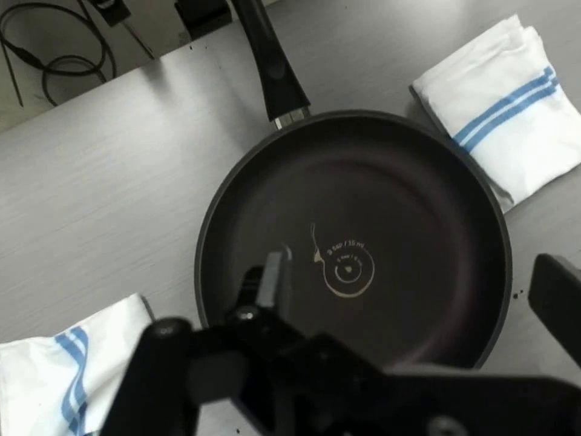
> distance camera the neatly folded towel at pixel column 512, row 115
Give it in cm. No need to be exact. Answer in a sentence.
The neatly folded towel at pixel column 512, row 115 sits 46 cm from the camera.
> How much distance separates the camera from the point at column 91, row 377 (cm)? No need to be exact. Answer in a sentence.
In camera coordinates, the point at column 91, row 377 has a depth of 47 cm.
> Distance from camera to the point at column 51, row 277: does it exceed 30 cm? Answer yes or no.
Yes.
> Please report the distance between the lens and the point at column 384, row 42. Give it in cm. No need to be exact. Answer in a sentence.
The point at column 384, row 42 is at a depth of 48 cm.
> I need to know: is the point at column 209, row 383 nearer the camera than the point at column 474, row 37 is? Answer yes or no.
Yes.
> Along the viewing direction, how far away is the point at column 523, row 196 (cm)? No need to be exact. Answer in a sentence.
From where the picture was taken, the point at column 523, row 196 is about 46 cm away.
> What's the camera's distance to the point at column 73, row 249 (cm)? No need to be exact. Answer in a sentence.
In this image, the depth of the point at column 73, row 249 is roughly 47 cm.
